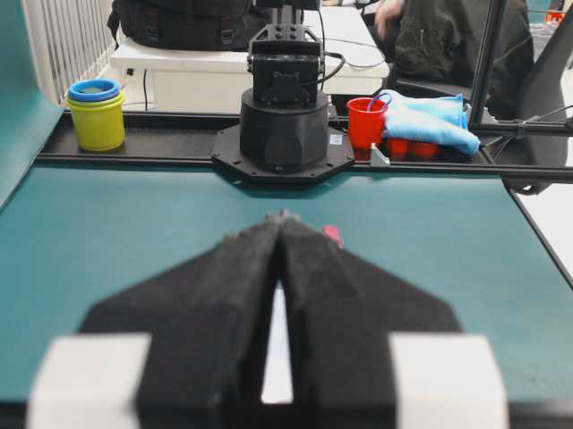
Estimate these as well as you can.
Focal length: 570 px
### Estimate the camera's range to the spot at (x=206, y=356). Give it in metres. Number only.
0.06

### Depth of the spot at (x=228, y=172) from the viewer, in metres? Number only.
0.76

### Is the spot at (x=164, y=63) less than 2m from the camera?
Yes

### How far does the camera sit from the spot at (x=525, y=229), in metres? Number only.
0.68

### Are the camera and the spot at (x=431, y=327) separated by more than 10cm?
No

